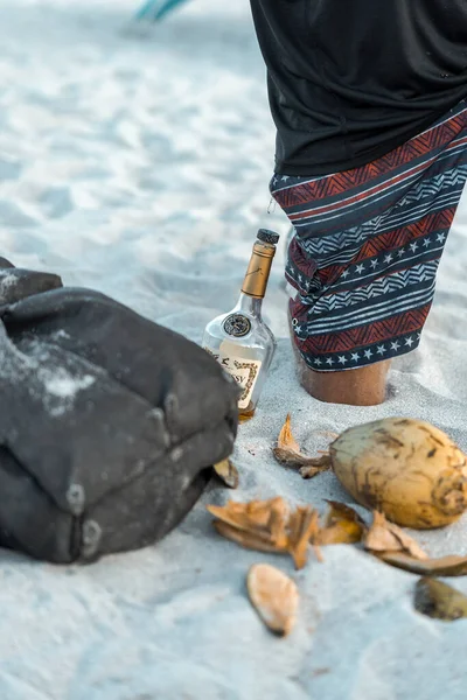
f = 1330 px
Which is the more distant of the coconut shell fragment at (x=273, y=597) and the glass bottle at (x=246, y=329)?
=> The glass bottle.
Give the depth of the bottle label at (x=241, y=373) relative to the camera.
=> 6.2 ft.
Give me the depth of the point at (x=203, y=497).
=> 5.4 ft.
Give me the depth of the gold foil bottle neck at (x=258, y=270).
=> 6.2 ft.
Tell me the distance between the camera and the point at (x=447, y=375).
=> 7.0 ft.
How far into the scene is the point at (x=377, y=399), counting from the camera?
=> 6.6 ft.
